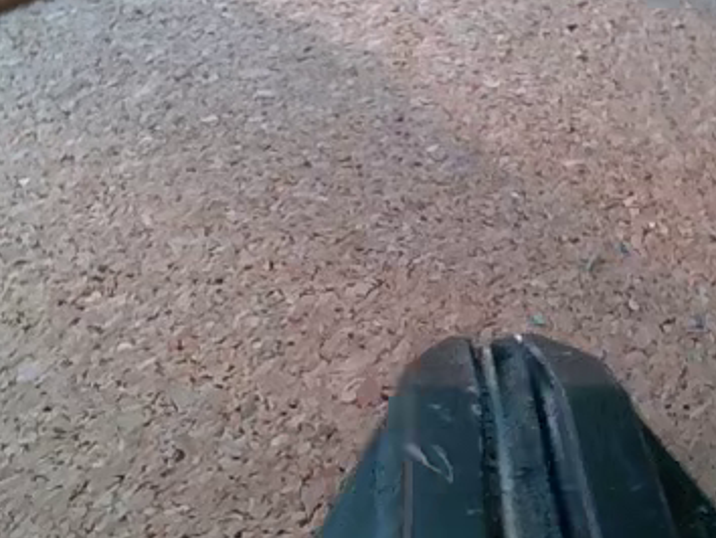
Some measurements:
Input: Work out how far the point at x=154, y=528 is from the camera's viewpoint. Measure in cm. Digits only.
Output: 9.6
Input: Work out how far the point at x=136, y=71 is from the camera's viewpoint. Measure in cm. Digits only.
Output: 16.7
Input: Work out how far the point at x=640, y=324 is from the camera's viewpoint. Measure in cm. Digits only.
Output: 11.7
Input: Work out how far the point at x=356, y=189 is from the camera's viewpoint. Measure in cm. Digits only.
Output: 14.0
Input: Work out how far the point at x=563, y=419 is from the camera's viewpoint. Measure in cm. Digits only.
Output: 7.3
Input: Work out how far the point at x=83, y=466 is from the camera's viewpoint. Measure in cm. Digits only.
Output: 10.2
